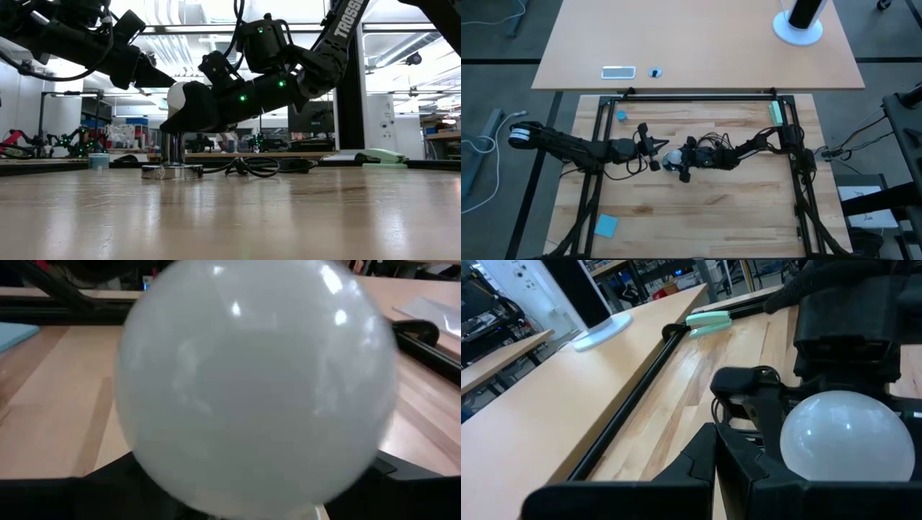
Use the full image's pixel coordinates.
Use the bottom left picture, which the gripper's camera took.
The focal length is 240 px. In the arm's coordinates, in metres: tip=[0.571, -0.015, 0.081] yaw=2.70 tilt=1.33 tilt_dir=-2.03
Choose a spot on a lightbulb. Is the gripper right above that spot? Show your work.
Lightbulb: at (256, 382)
Spot straight below the gripper: (235, 515)
Offset right in the image ≈ -0.008 m (measured in the arm's xy plane; from this camera angle, the point appears right of the landing spot)
Offset up in the image ≈ -0.037 m (measured in the arm's xy plane; from this camera angle, the point appears above the landing spot)
Image right, in the arm's axes = (cos(yaw), sin(yaw)) = (cos(2.70), sin(2.70)) = (-0.904, 0.427)
Image up, in the arm's axes = (-sin(yaw), cos(yaw)) = (-0.427, -0.904)
Move = offset right × image right + offset up × image up = -0.008 × (-0.904, 0.427) + (-0.037) × (-0.427, -0.904) = (0.023, 0.030) m
New position = tip + move = (0.571, -0.015) + (0.023, 0.030) = (0.594, 0.015) m
Distance to move = √(0.023² + 0.030²) = 0.038 m
Lined up (within 0.02 m)? 0.038 ≥ 0.02, so no
